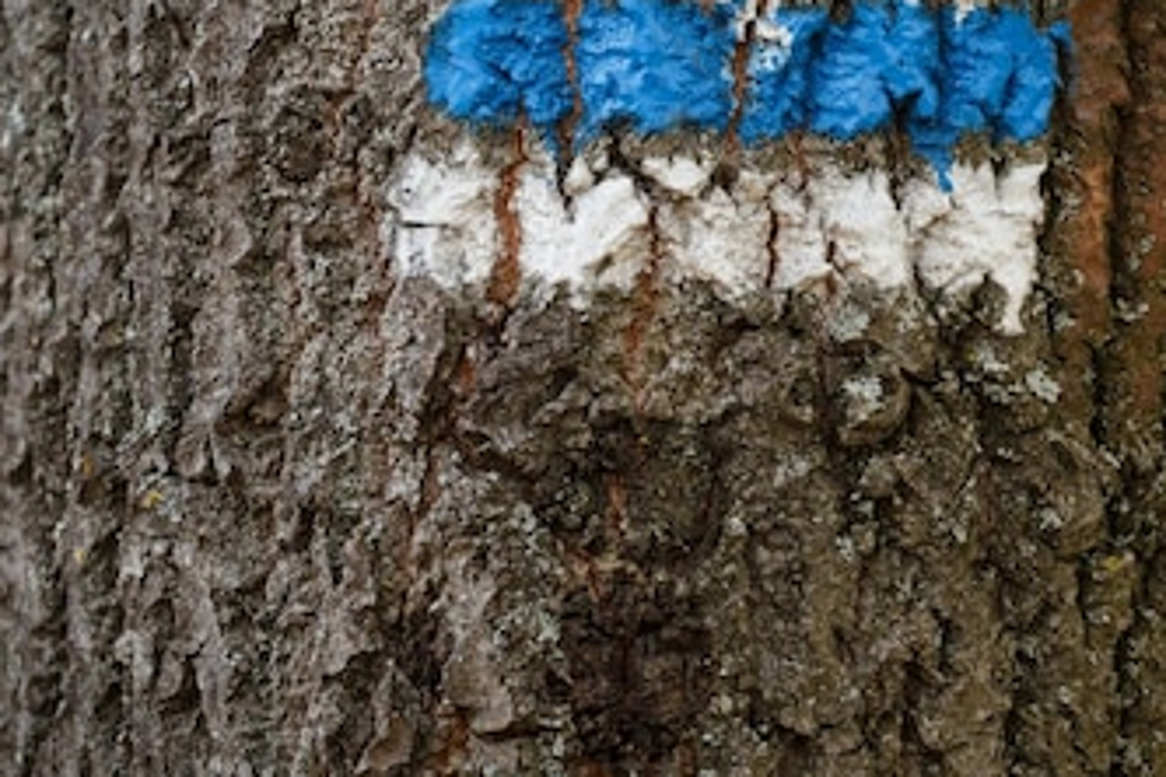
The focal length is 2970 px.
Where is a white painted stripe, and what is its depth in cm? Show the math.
Pixel: (723, 225)
Edges: (393, 218), (1038, 232)
Span in pixels = √((1038 - 393)² + (232 - 218)²) = 645 px
Actual span ≈ 10.2 cm
Distance from the camera = focal length × actual span / span in pixels = 2970 × 10.2 / 645 = 47.0 cm
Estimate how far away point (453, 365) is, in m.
0.47
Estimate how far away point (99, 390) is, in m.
0.50
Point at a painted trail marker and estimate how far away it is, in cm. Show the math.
Pixel: (737, 71)
Edges: (428, 78), (1059, 64)
Span in pixels = √((1059 - 428)² + (78 - 64)²) = 631 px
Actual span ≈ 10.0 cm
Distance from the camera = focal length × actual span / span in pixels = 2970 × 10.0 / 631 = 47.1 cm
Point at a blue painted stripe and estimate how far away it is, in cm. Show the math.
Pixel: (786, 64)
Edges: (428, 57), (1059, 78)
Span in pixels = √((1059 - 428)² + (78 - 57)²) = 631 px
Actual span ≈ 10.0 cm
Distance from the camera = focal length × actual span / span in pixels = 2970 × 10.0 / 631 = 47.1 cm
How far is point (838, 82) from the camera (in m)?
0.47
